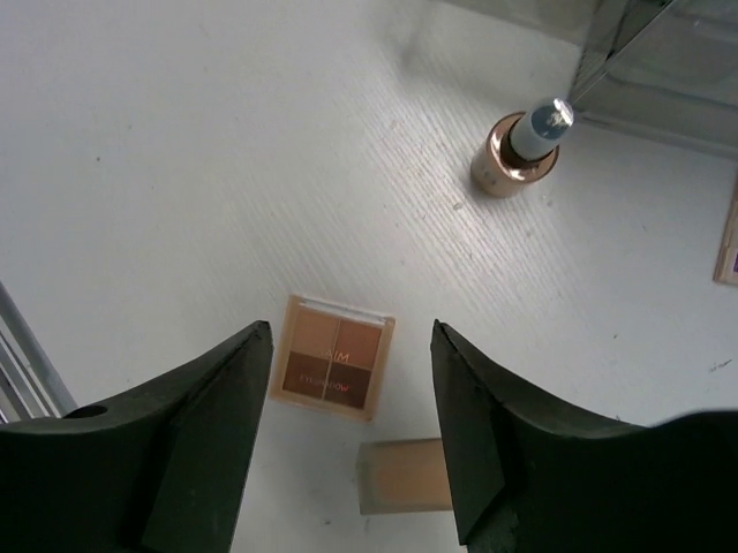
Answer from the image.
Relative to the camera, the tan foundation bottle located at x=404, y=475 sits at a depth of 26.0 cm.
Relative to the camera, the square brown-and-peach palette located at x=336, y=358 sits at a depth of 28.6 cm.
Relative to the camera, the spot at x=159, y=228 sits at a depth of 29.4 cm.
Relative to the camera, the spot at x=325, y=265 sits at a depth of 28.8 cm.
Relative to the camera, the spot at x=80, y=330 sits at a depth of 30.0 cm.
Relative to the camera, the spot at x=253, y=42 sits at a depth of 28.6 cm.
